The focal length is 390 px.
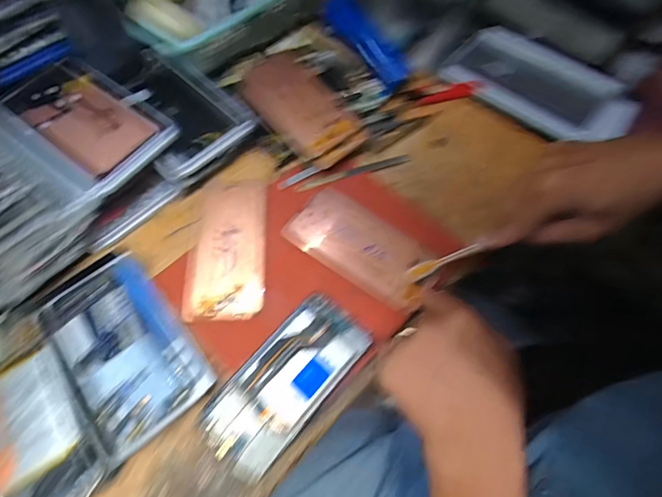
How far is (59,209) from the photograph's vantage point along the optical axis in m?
0.318

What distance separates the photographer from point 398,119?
45.8 cm

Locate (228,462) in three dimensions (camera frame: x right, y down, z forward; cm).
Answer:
(-8.1, 16.9, 29.9)

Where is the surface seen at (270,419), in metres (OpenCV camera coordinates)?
(-0.051, 0.140, 0.315)

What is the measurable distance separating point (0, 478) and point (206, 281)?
217mm

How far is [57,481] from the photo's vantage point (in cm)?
27.7

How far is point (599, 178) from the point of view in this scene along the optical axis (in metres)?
0.310

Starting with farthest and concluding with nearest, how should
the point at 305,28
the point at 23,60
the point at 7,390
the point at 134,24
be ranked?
1. the point at 305,28
2. the point at 134,24
3. the point at 23,60
4. the point at 7,390

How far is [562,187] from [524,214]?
35 mm

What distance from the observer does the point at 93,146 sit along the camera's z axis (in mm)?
351

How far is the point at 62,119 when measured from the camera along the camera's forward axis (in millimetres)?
364

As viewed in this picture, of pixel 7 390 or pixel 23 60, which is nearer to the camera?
pixel 7 390

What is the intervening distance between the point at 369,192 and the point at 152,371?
27.8 centimetres

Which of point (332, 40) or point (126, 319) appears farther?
point (332, 40)

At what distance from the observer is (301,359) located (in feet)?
1.121

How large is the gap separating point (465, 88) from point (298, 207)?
25.0cm

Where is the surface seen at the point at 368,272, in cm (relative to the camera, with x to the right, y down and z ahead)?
(3.5, 2.3, 38.2)

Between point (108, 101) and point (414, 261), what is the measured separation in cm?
35.0

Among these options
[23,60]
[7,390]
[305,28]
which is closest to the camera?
[7,390]

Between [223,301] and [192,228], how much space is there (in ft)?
0.297

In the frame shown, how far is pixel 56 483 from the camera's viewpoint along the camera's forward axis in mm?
276

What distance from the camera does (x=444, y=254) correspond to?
1.282 ft

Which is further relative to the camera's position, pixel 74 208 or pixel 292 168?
pixel 292 168
